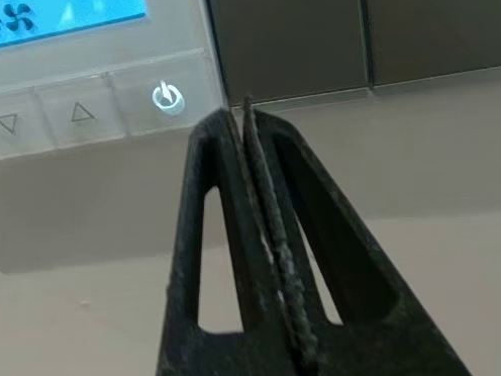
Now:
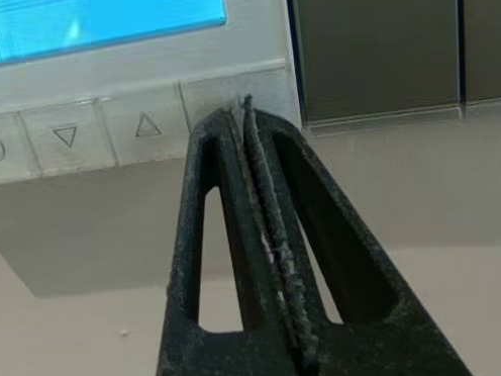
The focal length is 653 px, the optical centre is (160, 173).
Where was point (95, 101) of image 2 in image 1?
[33, 91]
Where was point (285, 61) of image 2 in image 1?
[205, 50]
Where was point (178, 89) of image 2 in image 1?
[107, 78]
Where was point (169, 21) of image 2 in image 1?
[95, 16]
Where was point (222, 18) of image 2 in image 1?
[144, 12]
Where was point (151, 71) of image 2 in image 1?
[82, 62]
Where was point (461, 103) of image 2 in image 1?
[369, 85]
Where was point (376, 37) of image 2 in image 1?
[288, 26]
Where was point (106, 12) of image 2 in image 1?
[37, 9]
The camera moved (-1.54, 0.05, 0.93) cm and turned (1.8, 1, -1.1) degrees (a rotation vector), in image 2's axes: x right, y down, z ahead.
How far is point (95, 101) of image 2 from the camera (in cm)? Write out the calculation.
Match in image 1: (33, 91)
Lens distortion: small
With the camera's turn undone = (33, 91) rotated by (-1.8, -1, 1.1) degrees = (23, 109)
Shift in x = 23 - 95 = -72 px
Pixels from centre = 23 - 160 = -137 px
Depth = (focal length · move right - pixels from centre · move ahead) / shift = (653 · (-1.54) - (-137) · 0.93) / (-72) = (-1005.62 - (-127.41)) / (-72) = -878.21 / (-72) = 12.2 cm
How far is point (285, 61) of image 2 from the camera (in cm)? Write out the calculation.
Match in image 1: (205, 50)
Lens distortion: small
With the camera's turn undone = (205, 50) rotated by (-1.8, -1, 1.1) degrees = (195, 72)
Shift in x = 195 - 285 = -90 px
Pixels from centre = 195 - 160 = 35 px
Depth = (focal length · move right - pixels from centre · move ahead) / shift = (653 · (-1.54) - 35 · 0.93) / (-90) = (-1005.62 - 32.55) / (-90) = -1038.17 / (-90) = 11.5 cm
